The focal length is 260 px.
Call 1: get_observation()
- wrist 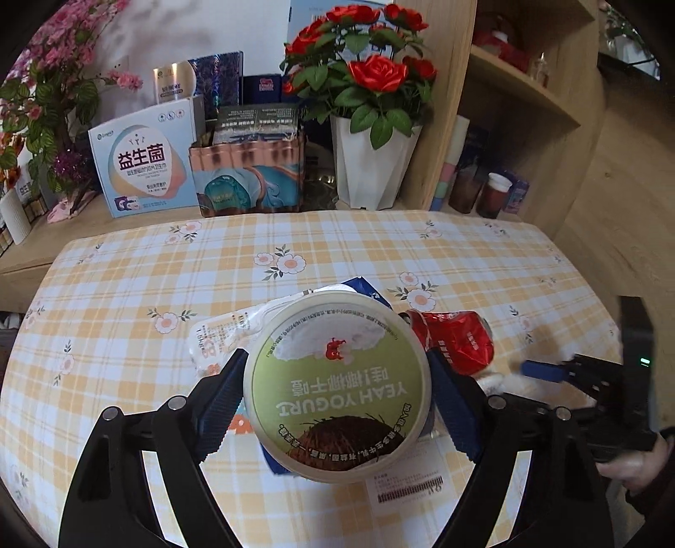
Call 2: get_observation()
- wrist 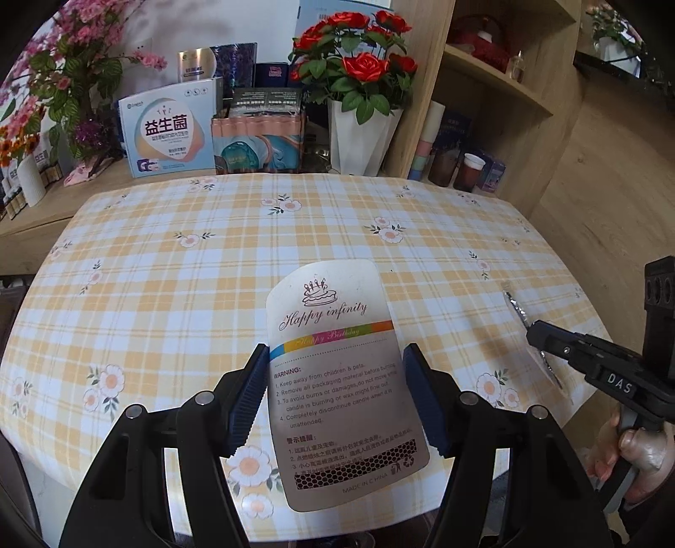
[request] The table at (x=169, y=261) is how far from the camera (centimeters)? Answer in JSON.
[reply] {"answer_cm": 30.5}
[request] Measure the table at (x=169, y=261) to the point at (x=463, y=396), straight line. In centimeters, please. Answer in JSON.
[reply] {"answer_cm": 36.4}
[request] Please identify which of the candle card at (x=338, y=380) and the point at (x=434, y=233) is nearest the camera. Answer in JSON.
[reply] {"answer": "candle card at (x=338, y=380)"}
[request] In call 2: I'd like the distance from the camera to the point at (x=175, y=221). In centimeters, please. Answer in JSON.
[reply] {"answer_cm": 36.3}
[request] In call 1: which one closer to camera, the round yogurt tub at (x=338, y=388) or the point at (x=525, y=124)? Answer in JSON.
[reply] {"answer": "round yogurt tub at (x=338, y=388)"}
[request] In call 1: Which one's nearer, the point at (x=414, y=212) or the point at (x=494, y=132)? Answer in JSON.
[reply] {"answer": "point at (x=414, y=212)"}
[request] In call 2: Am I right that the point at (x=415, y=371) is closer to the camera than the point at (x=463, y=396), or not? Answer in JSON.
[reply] {"answer": false}
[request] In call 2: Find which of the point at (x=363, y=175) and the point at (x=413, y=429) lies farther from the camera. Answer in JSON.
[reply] {"answer": "point at (x=363, y=175)"}
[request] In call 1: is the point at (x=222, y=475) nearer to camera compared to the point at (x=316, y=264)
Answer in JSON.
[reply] {"answer": true}
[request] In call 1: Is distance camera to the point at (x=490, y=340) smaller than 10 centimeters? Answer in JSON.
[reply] {"answer": false}
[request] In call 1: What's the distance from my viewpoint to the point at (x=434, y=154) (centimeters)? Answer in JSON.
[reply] {"answer_cm": 41.4}
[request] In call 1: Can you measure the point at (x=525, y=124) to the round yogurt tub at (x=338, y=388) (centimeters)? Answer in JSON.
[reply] {"answer_cm": 88.1}
